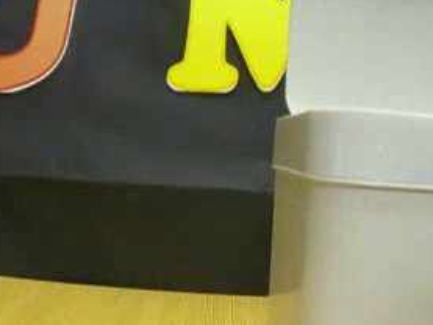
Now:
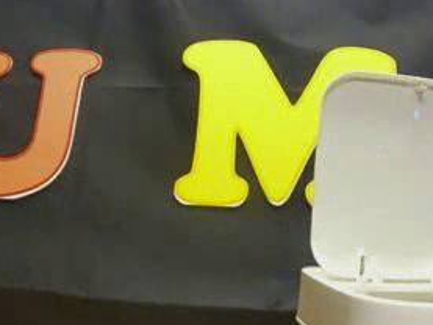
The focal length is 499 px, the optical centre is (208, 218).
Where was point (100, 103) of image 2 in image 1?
[96, 2]
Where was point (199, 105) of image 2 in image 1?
[190, 0]
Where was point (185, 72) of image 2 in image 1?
out of view
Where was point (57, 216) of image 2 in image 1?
[54, 107]
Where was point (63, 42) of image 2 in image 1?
out of view
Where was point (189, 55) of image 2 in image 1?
out of view
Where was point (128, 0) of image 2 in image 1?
out of view
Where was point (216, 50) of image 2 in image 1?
out of view
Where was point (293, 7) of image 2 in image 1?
out of view
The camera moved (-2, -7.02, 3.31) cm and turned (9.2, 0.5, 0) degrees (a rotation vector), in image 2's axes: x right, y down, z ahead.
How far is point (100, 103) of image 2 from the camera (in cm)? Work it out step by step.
Same point in image 1: (96, 2)
Lens distortion: too large to triangulate
Depth by eye ≈ 75.2 cm
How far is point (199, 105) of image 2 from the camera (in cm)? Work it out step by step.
Same point in image 1: (190, 0)
Lens distortion: too large to triangulate
Depth by eye ≈ 75.2 cm
